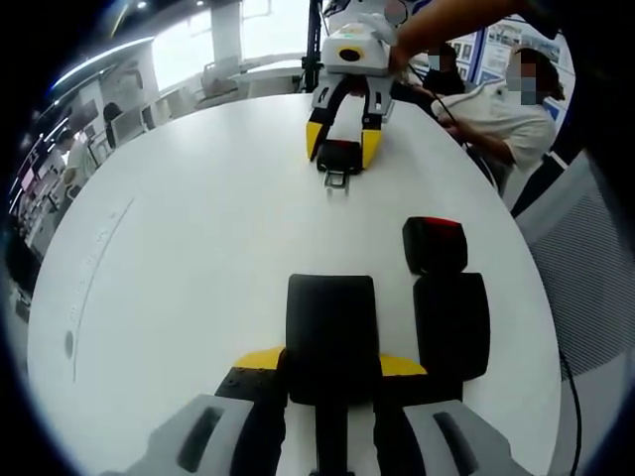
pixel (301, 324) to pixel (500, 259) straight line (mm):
211
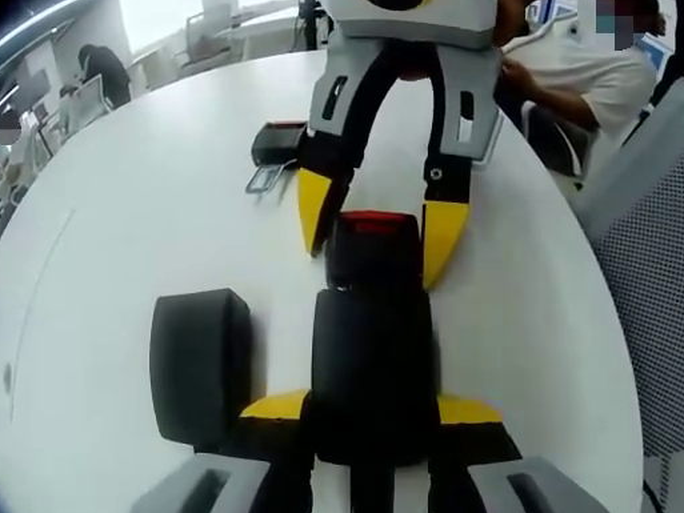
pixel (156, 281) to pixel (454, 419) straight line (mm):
194
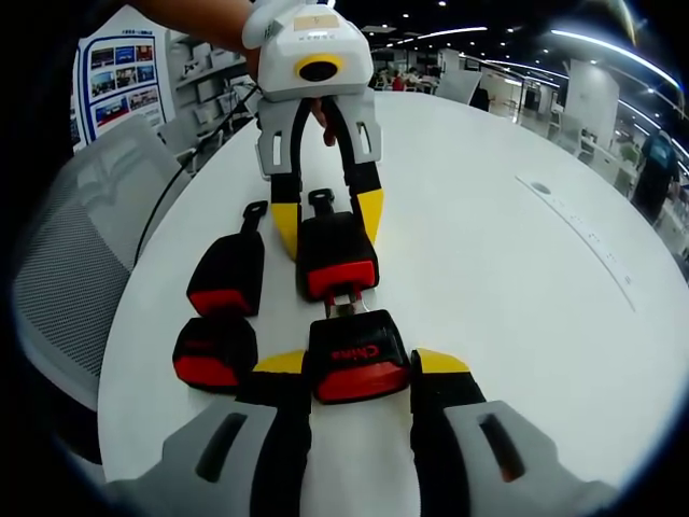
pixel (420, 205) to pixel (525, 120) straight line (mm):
5899
